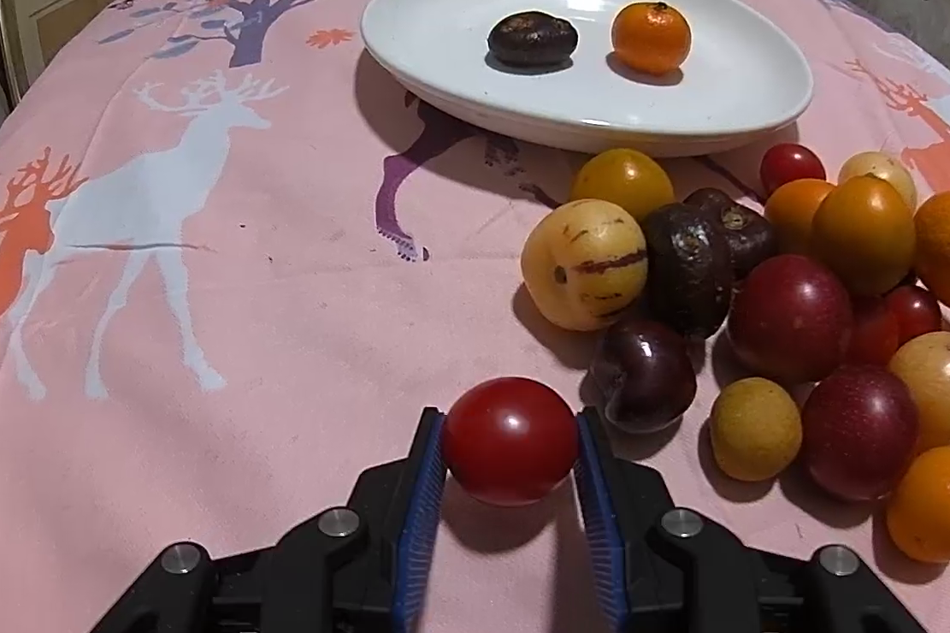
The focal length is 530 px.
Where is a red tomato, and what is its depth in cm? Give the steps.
Position in the image: (510, 439)
Edges: (442, 441), (577, 441)
Size in the image = 577 - 442 = 135 px
Physical size ≈ 2.9 cm
Distance from the camera = focal length × physical size / size in the image = 530 × 2.9 / 135 = 11.4 cm
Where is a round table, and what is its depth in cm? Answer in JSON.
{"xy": [173, 330], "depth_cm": 16.0}
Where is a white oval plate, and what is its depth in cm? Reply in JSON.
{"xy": [739, 91], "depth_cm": 26.7}
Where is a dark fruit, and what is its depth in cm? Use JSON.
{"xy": [534, 38], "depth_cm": 25.2}
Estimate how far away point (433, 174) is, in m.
0.217
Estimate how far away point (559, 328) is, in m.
0.170
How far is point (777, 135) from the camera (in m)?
0.252
